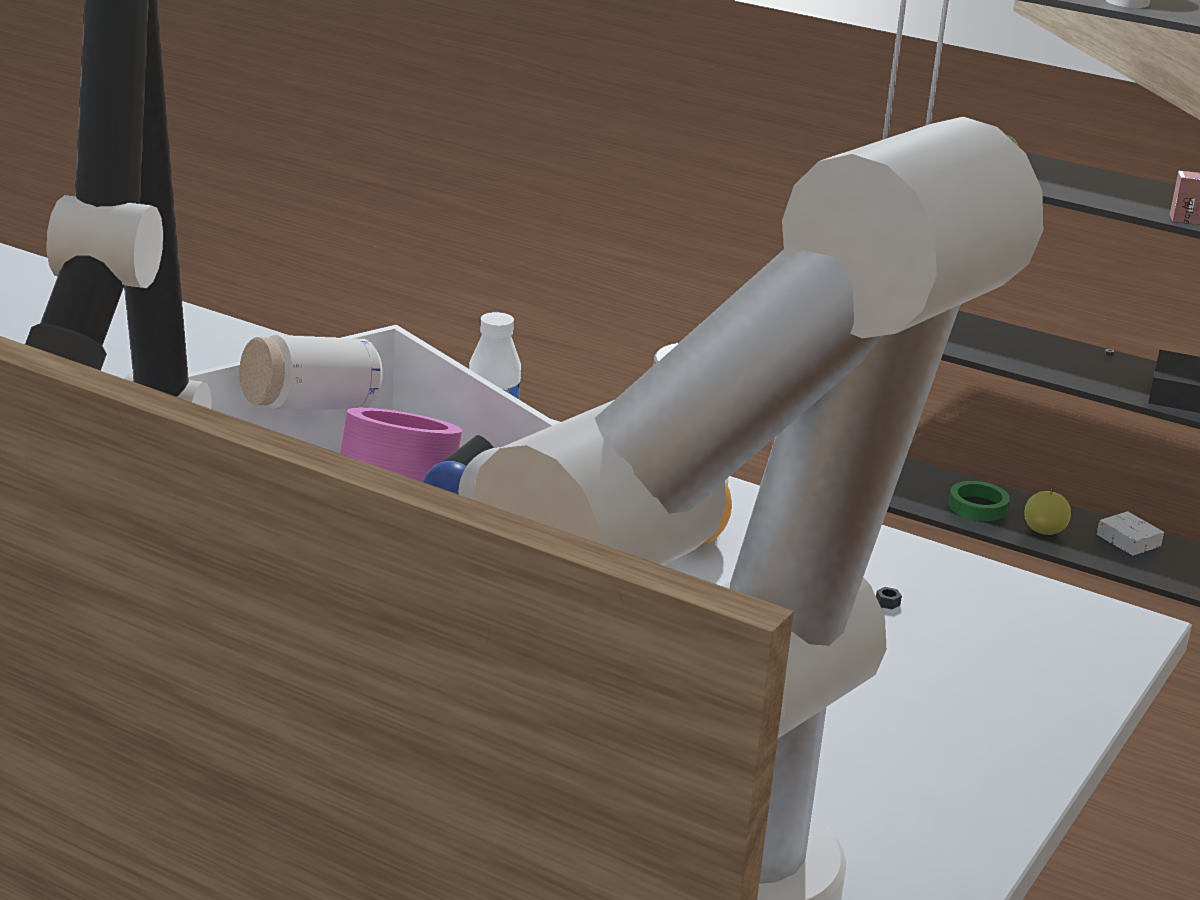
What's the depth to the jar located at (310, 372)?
Approximately 178 centimeters
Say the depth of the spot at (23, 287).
Approximately 224 centimeters
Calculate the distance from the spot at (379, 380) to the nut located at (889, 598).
Approximately 49 centimeters
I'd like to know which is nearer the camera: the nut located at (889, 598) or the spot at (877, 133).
The nut located at (889, 598)
